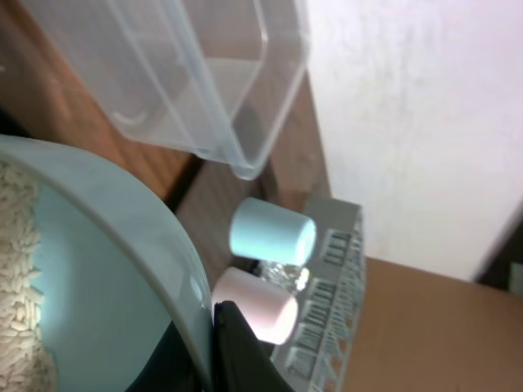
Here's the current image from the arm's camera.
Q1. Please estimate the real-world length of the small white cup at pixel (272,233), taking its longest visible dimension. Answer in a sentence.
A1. I'd guess 100 mm.

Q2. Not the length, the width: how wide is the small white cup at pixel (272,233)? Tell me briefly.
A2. Somewhere near 64 mm.

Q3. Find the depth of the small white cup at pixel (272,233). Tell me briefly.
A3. Looks like 422 mm.

